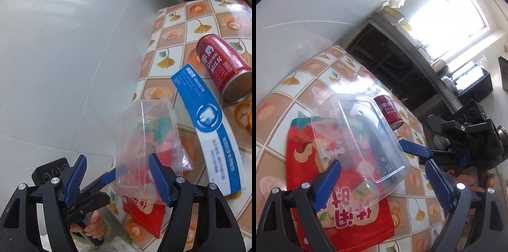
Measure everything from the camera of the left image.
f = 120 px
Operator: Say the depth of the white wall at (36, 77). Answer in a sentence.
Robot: The range from the camera to the white wall at (36, 77) is 221 millimetres.
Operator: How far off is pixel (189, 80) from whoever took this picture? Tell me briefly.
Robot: Measured from the camera, pixel (189, 80) is 159 millimetres away.
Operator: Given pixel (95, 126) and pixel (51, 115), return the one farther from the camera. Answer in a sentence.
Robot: Out of pixel (95, 126) and pixel (51, 115), the one further from the camera is pixel (95, 126).
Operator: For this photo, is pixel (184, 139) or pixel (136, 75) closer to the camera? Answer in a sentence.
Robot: Of pixel (136, 75) and pixel (184, 139), the one nearer the lens is pixel (184, 139).
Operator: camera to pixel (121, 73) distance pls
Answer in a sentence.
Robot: The distance between the camera and pixel (121, 73) comes out to 339 millimetres.
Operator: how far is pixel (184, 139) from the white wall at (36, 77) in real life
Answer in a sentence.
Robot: The distance of the white wall at (36, 77) from pixel (184, 139) is about 357 millimetres.
